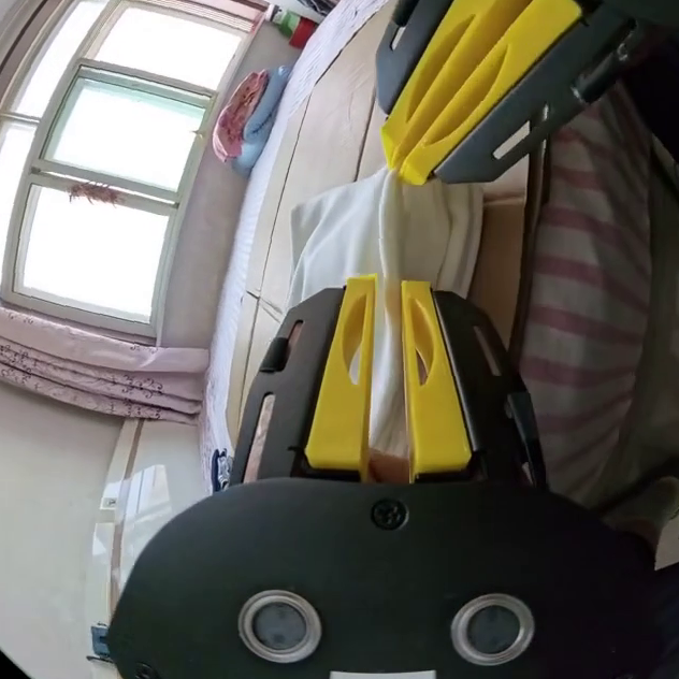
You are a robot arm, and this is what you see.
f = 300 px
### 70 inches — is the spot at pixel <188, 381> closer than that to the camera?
no

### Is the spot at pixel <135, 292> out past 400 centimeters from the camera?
no

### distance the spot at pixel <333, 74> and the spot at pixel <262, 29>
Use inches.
~122.2 inches

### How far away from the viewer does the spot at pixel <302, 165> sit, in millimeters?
~830 millimeters

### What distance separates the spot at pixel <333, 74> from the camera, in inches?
~29.1 inches

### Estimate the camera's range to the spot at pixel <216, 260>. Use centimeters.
~269.5 centimeters

